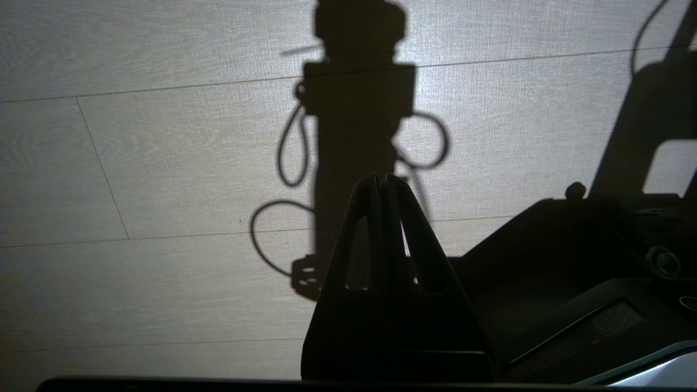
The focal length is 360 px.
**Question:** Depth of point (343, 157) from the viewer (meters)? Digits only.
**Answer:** 0.444

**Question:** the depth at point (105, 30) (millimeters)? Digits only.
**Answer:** 395

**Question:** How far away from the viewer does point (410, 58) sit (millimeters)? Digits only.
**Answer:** 398

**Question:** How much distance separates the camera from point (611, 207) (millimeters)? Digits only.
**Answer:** 461

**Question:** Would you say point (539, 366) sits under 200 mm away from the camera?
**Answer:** No

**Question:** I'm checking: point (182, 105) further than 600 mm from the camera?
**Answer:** No

